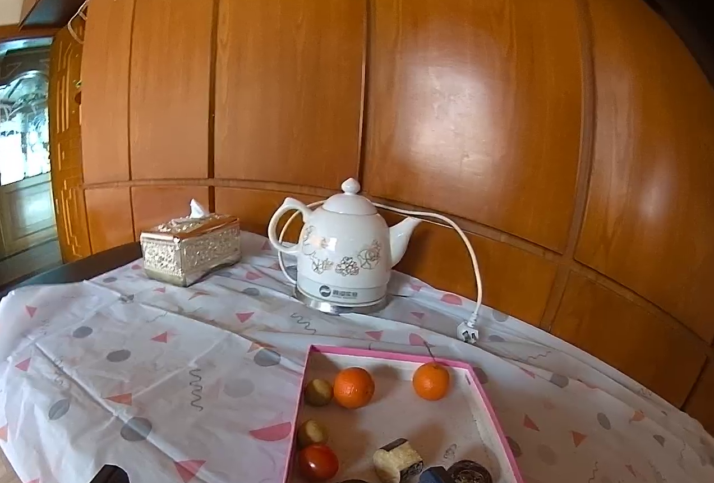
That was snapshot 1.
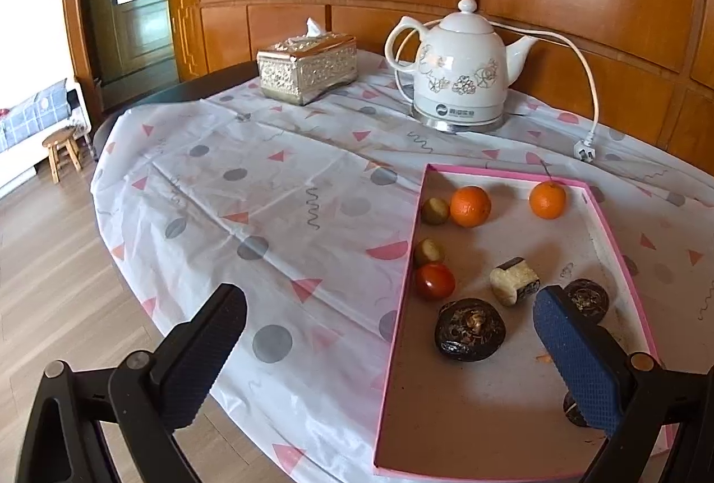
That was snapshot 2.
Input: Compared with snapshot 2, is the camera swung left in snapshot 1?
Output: No.
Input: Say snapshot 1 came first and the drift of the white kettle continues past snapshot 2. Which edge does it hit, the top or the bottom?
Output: The top.
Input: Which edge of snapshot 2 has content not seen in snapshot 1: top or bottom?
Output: Bottom.
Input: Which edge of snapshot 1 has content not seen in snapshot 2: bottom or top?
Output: Top.
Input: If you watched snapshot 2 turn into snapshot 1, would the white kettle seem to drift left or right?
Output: Left.
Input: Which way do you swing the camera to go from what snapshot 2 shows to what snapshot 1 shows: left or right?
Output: Right.
